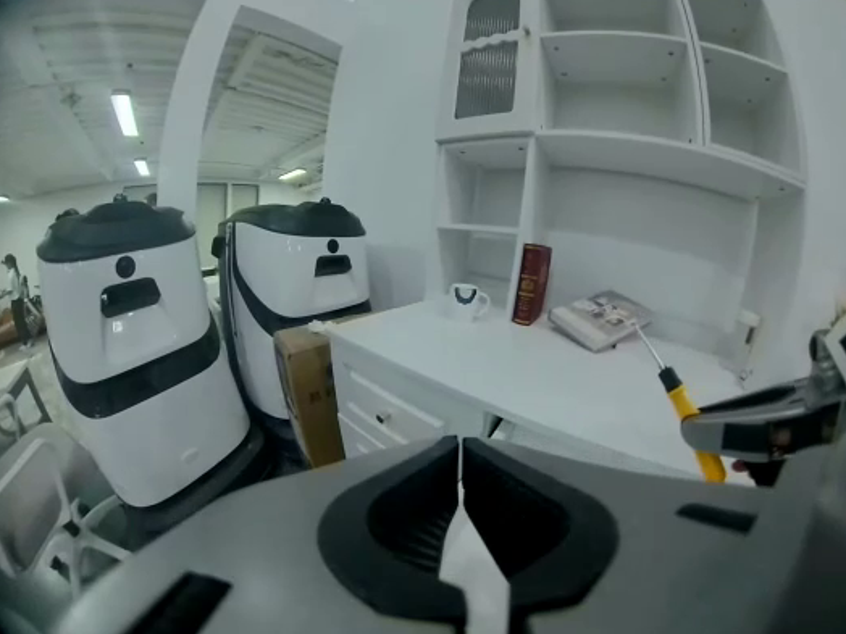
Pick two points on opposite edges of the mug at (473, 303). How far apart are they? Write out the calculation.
True span ≈ 11.6 cm
Edge pixels: (448, 303), (490, 303)
Apparent span = 490 - 448 = 42 px
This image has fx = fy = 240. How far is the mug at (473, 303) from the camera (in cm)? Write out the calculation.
Depth = focal length × true span / apparent span = 240 × 11.6 / 42 = 66.3 cm
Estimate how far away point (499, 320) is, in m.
0.707
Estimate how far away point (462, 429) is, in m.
0.373
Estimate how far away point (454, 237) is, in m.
0.838
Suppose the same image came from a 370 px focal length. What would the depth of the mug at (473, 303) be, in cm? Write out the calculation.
Depth = focal length × true span / apparent span = 370 × 11.6 / 42 = 102.2 cm
